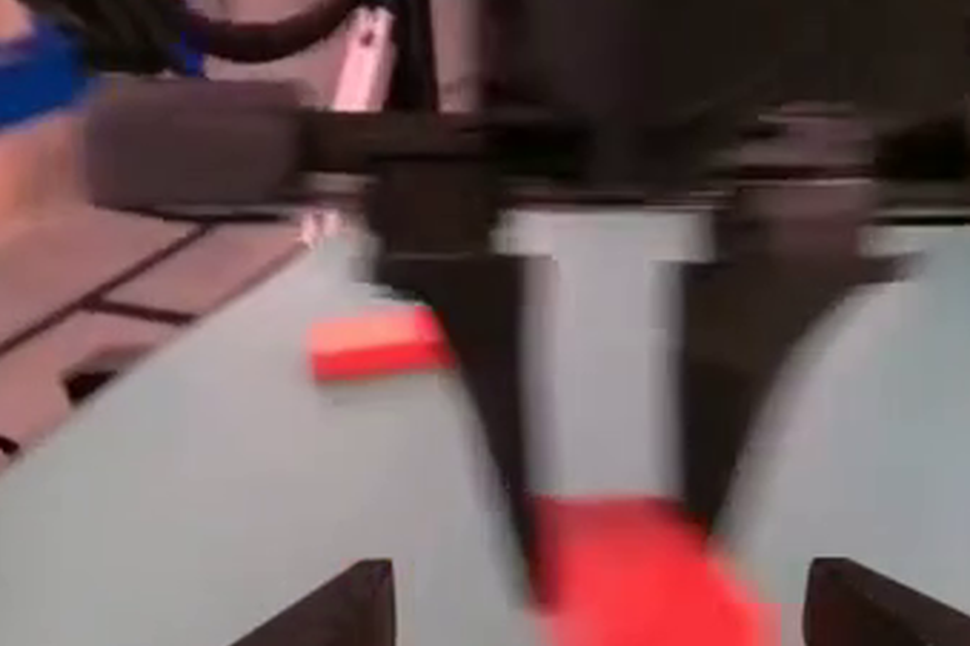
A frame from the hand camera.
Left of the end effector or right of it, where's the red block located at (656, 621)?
Pretty sure it's right.
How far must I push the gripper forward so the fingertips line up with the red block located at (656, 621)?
It's 0.034 m.
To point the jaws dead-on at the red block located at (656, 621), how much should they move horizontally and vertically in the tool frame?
Go 0.013 m right and 0.024 m down.
